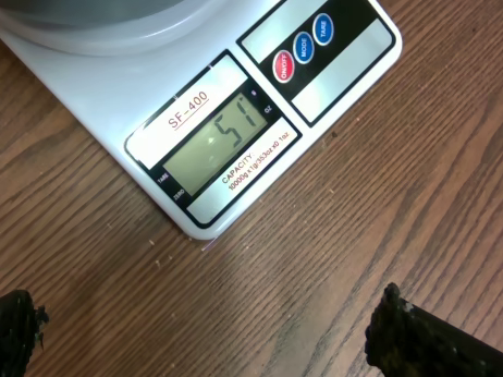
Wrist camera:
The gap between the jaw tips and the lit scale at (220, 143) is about 89 millimetres.
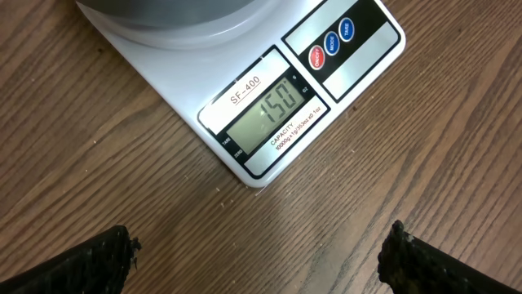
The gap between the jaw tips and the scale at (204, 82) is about 105 millimetres.
